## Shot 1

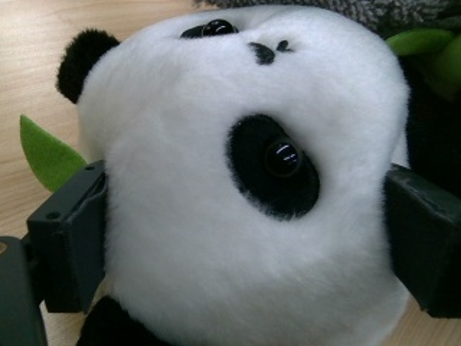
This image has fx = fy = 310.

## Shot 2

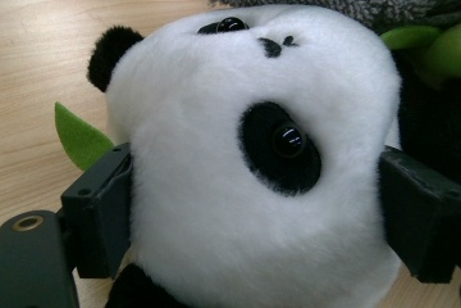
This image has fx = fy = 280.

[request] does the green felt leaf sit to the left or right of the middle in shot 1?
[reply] Right
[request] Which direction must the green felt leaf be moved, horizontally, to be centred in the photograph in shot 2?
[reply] Left
